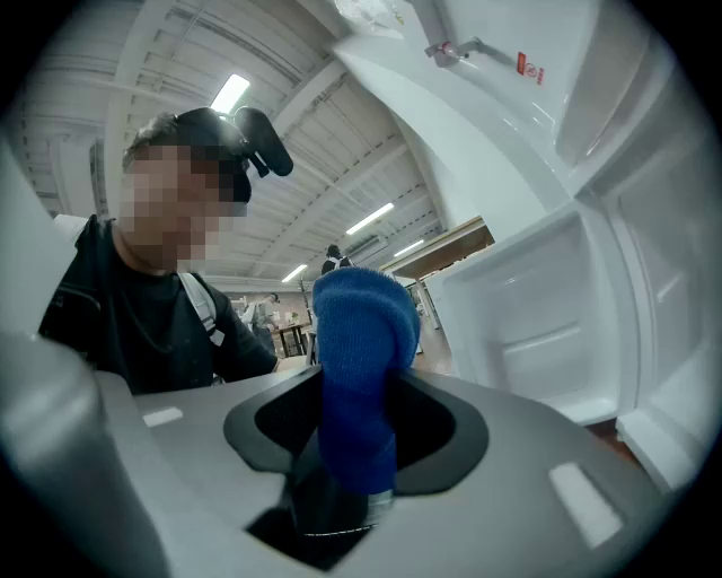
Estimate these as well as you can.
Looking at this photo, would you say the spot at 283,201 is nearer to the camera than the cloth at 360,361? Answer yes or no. No
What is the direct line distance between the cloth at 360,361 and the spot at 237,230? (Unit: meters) 4.334 m
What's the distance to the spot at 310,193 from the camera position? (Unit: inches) 123.7 in
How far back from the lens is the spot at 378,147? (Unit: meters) 2.561 m
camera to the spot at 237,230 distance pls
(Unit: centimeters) 327.8 cm
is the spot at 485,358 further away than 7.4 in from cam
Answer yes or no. Yes
